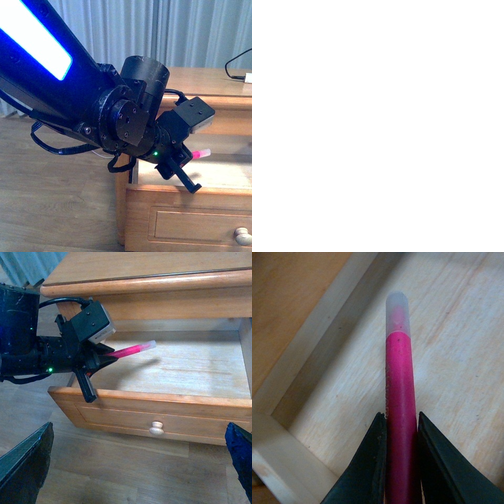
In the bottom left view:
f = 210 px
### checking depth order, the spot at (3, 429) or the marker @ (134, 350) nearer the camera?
The nearer one is the marker @ (134, 350).

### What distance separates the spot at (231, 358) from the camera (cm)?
Its depth is about 46.2cm.

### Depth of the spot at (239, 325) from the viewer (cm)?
Estimated at 49.5cm.

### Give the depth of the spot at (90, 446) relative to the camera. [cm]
It's about 70.3cm away.

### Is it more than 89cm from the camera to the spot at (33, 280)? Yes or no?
Yes.

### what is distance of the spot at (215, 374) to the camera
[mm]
Its depth is about 446mm.

